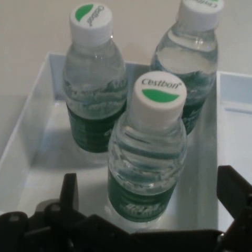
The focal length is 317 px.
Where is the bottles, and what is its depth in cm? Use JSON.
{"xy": [146, 158], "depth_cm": 21.6}
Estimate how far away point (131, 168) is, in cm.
22.6
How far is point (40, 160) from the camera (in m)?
0.37
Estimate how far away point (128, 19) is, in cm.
51.9
